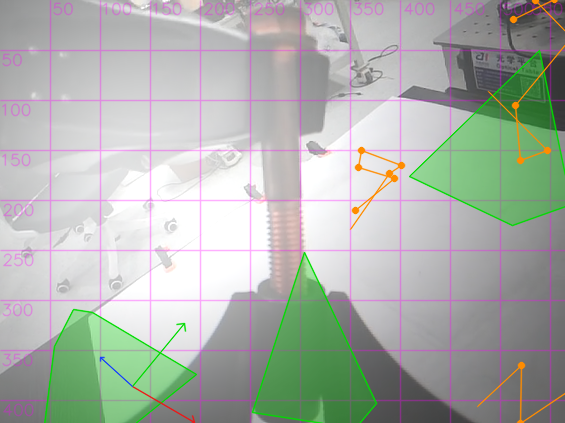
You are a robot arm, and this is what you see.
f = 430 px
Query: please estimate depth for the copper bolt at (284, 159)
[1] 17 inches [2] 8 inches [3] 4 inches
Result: 3
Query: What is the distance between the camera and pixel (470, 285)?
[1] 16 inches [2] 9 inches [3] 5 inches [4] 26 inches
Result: 1
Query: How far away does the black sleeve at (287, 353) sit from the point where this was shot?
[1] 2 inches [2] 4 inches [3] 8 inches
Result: 2
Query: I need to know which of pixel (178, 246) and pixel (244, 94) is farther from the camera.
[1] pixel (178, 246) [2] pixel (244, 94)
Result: 1
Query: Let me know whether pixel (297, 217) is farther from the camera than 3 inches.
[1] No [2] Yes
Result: 2
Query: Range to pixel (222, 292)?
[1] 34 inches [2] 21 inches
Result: 2
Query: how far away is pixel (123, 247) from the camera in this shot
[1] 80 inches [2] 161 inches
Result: 1
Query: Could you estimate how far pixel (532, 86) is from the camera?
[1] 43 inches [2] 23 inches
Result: 2
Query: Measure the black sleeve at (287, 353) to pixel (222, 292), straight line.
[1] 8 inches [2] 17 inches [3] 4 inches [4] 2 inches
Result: 2
